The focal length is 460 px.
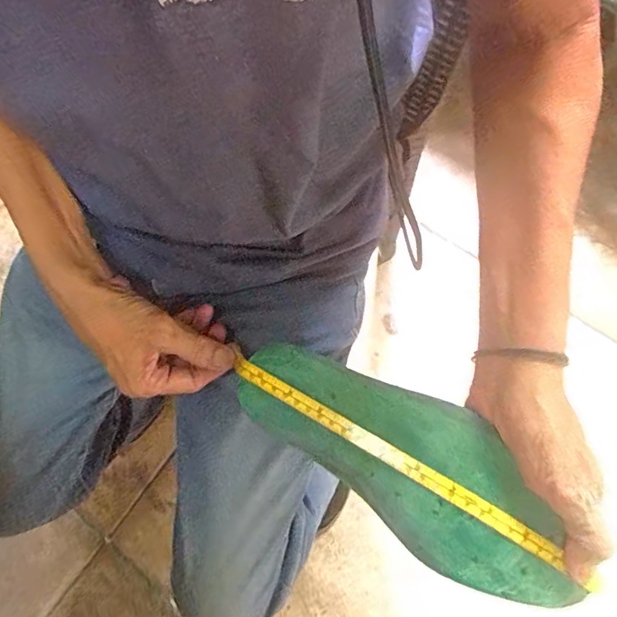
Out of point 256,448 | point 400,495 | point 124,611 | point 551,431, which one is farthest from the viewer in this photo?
point 124,611

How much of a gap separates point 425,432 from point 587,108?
236mm

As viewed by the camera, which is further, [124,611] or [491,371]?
[124,611]

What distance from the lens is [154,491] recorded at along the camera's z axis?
2.917ft

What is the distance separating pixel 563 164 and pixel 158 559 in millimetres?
877

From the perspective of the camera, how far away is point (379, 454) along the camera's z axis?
0.33 m

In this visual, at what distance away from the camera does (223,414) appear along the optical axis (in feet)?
1.43

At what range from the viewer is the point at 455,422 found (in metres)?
0.33

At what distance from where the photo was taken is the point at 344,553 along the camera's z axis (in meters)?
0.85

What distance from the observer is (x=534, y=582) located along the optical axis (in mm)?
302

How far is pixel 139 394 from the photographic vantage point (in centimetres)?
36.5

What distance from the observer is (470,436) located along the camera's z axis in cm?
32.0

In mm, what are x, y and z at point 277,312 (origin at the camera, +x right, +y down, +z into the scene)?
(-28, 3, 413)

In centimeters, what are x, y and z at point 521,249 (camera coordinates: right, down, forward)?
(14.0, -3.9, 31.0)

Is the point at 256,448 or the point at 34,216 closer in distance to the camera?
the point at 34,216

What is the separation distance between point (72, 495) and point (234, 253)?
1.178ft

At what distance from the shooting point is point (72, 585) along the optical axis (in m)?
0.85

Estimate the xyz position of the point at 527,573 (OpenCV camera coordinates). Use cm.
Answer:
(13.6, 16.5, 30.2)

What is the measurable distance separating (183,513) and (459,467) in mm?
269

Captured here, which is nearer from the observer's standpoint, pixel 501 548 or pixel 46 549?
pixel 501 548

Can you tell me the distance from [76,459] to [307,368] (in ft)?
1.07

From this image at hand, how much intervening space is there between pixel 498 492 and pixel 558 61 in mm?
274

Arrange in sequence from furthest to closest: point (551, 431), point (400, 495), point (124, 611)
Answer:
point (124, 611) > point (400, 495) > point (551, 431)
